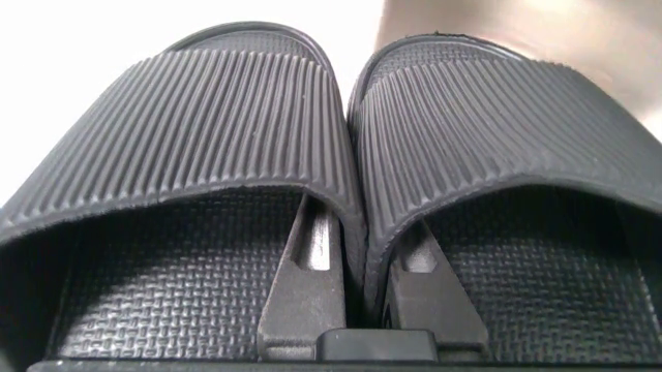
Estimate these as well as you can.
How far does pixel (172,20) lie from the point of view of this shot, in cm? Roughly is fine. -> approx. 36 cm
